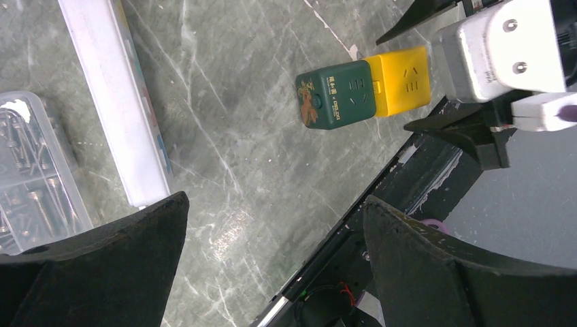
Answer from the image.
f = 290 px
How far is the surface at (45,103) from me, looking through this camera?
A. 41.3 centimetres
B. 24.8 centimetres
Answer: B
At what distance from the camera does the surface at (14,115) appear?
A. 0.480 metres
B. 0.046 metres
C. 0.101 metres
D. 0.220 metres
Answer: D
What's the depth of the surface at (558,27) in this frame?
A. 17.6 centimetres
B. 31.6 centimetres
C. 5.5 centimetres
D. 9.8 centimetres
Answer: A
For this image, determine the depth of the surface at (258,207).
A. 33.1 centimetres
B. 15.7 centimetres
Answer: A
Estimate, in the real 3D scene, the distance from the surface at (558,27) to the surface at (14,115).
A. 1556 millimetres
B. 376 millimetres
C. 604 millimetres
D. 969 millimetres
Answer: B
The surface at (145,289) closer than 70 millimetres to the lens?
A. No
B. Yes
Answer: A
